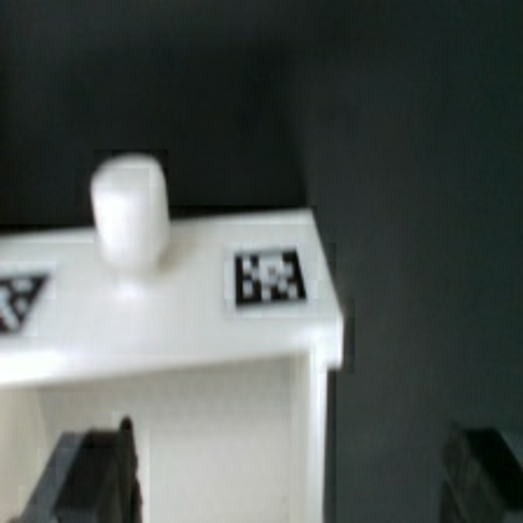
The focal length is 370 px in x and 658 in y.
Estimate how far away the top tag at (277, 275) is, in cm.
10.6
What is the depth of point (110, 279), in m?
0.105
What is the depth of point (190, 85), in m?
0.118
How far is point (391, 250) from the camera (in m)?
0.139
